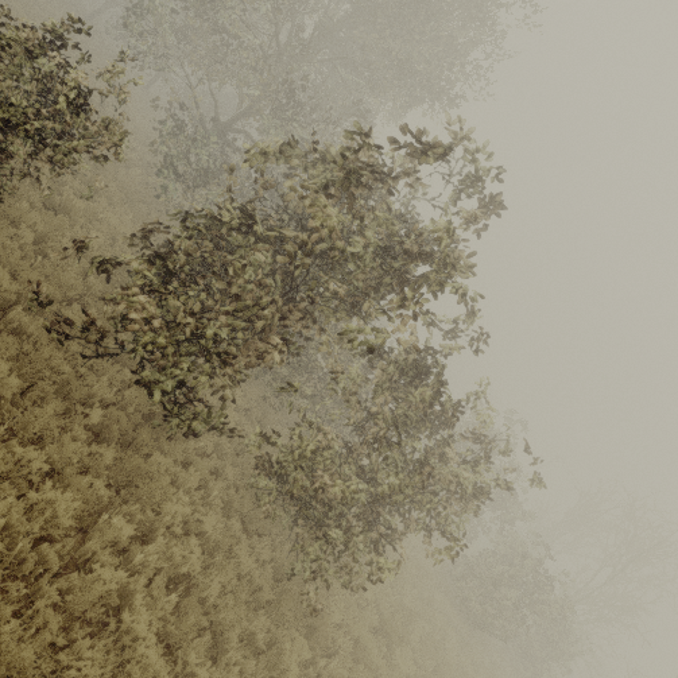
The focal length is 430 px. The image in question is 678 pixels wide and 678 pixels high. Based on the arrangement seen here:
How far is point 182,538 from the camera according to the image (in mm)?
7024

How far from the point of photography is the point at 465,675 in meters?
15.1

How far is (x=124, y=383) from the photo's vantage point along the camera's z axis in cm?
837

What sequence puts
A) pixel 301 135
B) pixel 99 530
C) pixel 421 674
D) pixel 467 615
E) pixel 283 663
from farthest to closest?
pixel 467 615 → pixel 301 135 → pixel 421 674 → pixel 283 663 → pixel 99 530

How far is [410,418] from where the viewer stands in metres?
9.06

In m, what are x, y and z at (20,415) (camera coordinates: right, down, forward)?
(-4.29, 1.02, 5.59)

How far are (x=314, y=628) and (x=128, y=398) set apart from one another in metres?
5.83

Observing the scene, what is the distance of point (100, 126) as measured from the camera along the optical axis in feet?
18.7

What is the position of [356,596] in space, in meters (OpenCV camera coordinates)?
(0.39, 6.53, 11.57)

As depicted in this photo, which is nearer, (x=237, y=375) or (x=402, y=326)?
(x=402, y=326)

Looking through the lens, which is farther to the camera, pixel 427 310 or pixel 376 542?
pixel 376 542

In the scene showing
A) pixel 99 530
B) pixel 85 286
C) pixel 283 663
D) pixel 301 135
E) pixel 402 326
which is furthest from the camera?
pixel 301 135

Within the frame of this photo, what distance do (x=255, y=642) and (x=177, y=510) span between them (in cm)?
257

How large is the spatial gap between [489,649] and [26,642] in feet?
66.6

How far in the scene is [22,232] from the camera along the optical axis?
815 cm

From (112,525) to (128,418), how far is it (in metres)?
2.29

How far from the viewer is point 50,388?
20.6ft

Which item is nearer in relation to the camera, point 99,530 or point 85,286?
point 99,530

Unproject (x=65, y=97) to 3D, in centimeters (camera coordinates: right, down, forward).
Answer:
(-315, -278, 457)

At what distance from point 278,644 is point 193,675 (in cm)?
193

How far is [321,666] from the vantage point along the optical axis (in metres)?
8.50

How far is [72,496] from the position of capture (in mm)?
5309

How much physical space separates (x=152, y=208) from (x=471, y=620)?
21736mm
